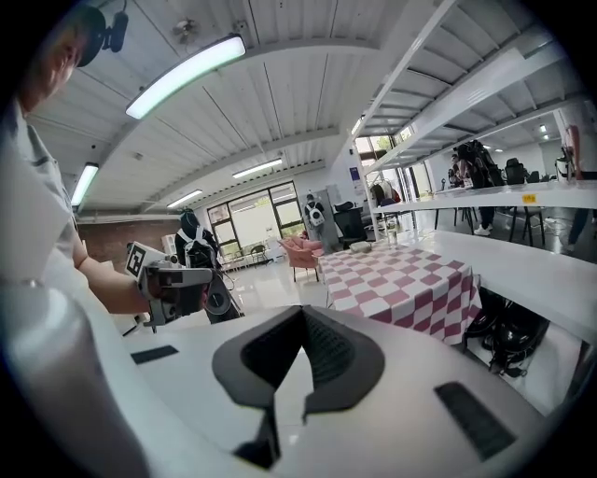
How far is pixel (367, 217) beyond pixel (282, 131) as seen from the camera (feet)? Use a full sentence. The extra depth of pixel (367, 217) over pixel (282, 131) is 5.8 ft.
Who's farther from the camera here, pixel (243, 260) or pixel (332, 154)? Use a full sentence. Of the two, pixel (243, 260) and pixel (332, 154), the farther is pixel (243, 260).
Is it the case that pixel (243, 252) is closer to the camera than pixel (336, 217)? no
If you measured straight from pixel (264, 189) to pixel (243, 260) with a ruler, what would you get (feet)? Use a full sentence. distance from pixel (264, 189) to pixel (243, 260) is roughly 8.4 ft
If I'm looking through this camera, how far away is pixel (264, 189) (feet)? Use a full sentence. By my estimate, pixel (264, 189) is 14.9 ft from the camera.
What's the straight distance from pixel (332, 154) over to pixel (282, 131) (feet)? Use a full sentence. In the real scene, pixel (332, 154) and pixel (282, 131) are separated by 5.8 ft, point to point.
